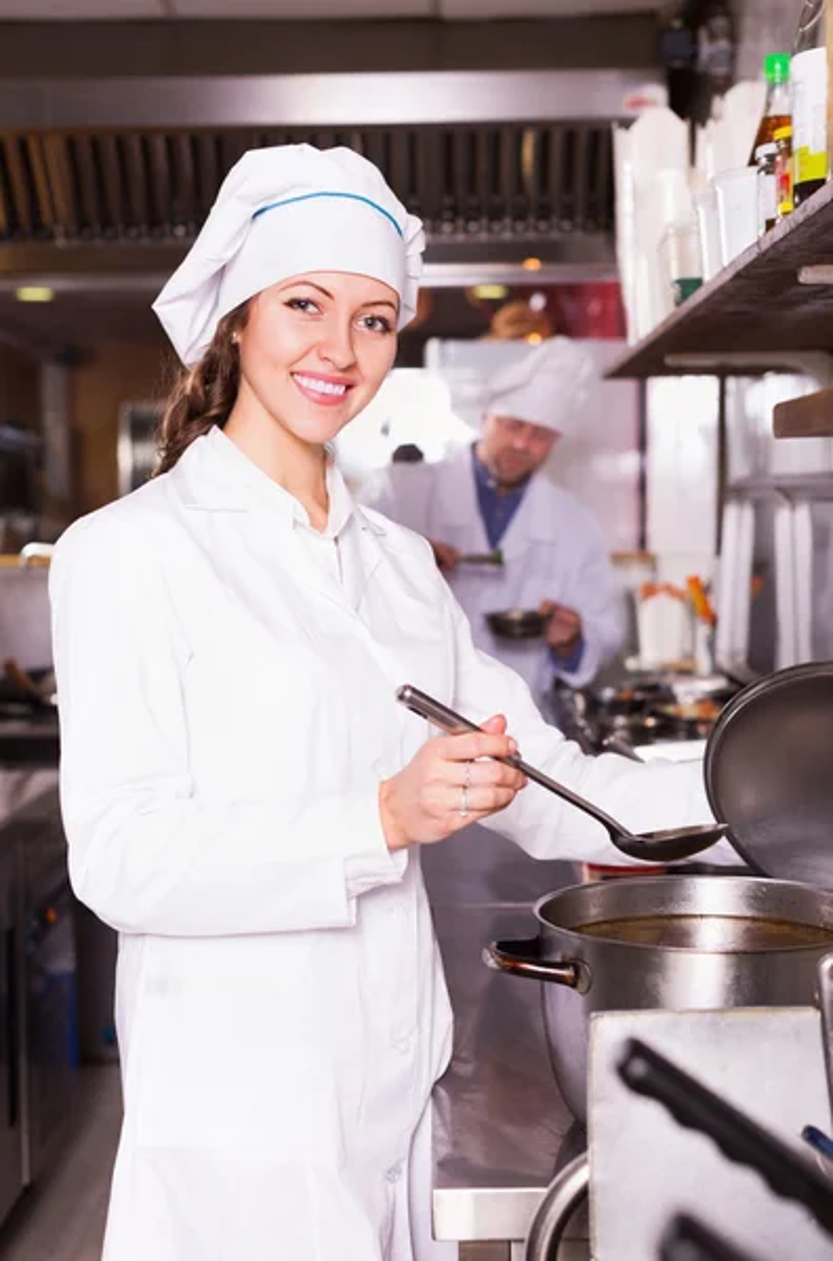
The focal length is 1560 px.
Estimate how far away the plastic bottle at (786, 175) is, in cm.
151.1
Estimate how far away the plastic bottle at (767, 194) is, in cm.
166.8
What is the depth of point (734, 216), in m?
1.823
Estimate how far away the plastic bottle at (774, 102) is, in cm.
174.5
